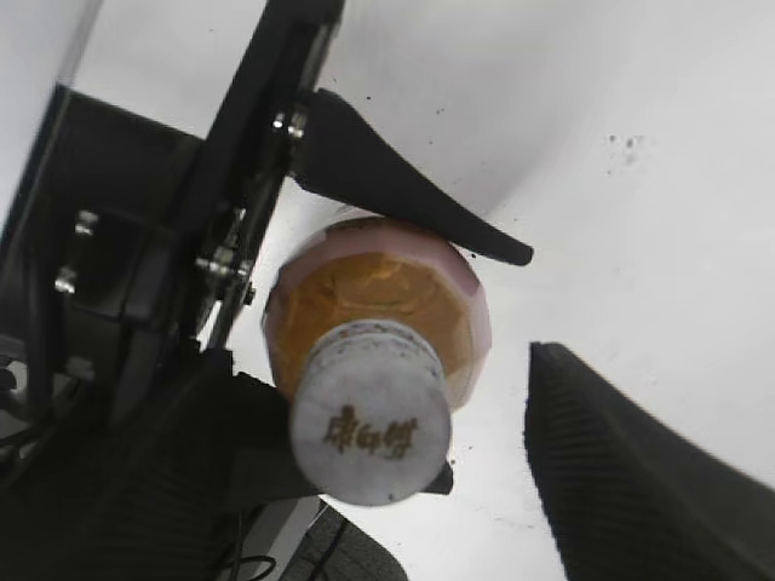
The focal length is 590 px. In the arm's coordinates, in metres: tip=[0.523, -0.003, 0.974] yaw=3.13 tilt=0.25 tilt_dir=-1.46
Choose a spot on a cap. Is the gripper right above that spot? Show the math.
Cap: pixel (369, 418)
Spot straight below the gripper: (384, 392)
Gap right in the picture ≈ -0.002 m
Gap up in the picture ≈ 0.003 m
Picture right, in the arm's axes = (cos(yaw), sin(yaw)) = (cos(3.13), sin(3.13)) = (-1.000, 0.012)
Picture up, in the arm's axes = (-sin(yaw), cos(yaw)) = (-0.012, -1.000)
Move = gap right × picture right + gap up × picture up = -0.002 × (-1.000, 0.012) + 0.003 × (-0.012, -1.000) = (0.002, -0.003) m
New position = tip + move = (0.523, -0.003) + (0.002, -0.003) = (0.525, -0.006) m
Distance to move = √(0.002² + (-0.003)²) = 0.004 m
Lined up (within 0.02 m)? 0.004 < 0.02, so yes
